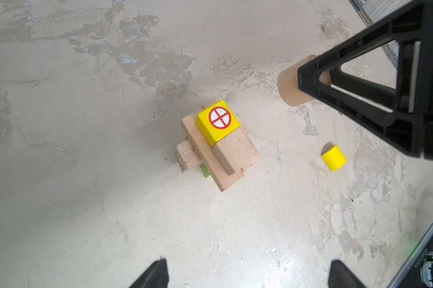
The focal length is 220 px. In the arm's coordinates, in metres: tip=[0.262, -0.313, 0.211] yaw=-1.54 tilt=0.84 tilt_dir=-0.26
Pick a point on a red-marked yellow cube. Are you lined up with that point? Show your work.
Red-marked yellow cube: at (218, 121)
Going straight down, the gripper lands at: (198, 222)
Offset right in the image ≈ 0.000 m
Offset up in the image ≈ 0.086 m
Image right, in the arm's axes = (cos(yaw), sin(yaw)) = (cos(-1.54), sin(-1.54)) = (0.031, -1.000)
Image up, in the arm's axes = (-sin(yaw), cos(yaw)) = (1.000, 0.031)
Move = offset right × image right + offset up × image up = 0.000 × (0.031, -1.000) + 0.086 × (1.000, 0.031) = (0.086, 0.003) m
Goal = tip + move = (0.262, -0.313) + (0.086, 0.003) = (0.348, -0.310) m
Distance to move = √(0.086² + 0.003²) = 0.086 m
Lined up (within 0.02 m)? 0.086 ≥ 0.02, so no
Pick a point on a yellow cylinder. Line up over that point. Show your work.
Yellow cylinder: at (334, 157)
Going straight down, the gripper lands at: (198, 222)
Offset right in the image ≈ 0.213 m
Offset up in the image ≈ 0.087 m
Image right, in the arm's axes = (cos(yaw), sin(yaw)) = (cos(-1.54), sin(-1.54)) = (0.031, -1.000)
Image up, in the arm's axes = (-sin(yaw), cos(yaw)) = (1.000, 0.031)
Move = offset right × image right + offset up × image up = 0.213 × (0.031, -1.000) + 0.087 × (1.000, 0.031) = (0.094, -0.210) m
Goal = tip + move = (0.262, -0.313) + (0.094, -0.210) = (0.356, -0.523) m
Distance to move = √(0.094² + (-0.210)²) = 0.230 m
Lined up already (within 0.02 m)? 0.230 ≥ 0.02, so no
